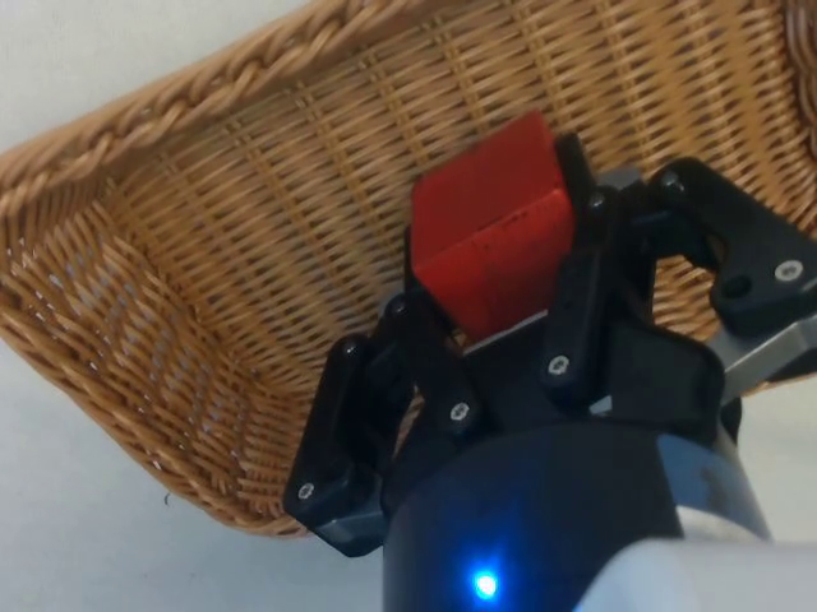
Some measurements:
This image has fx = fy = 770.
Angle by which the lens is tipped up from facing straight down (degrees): 36°
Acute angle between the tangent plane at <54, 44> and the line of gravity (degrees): 90°
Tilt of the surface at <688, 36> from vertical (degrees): 90°
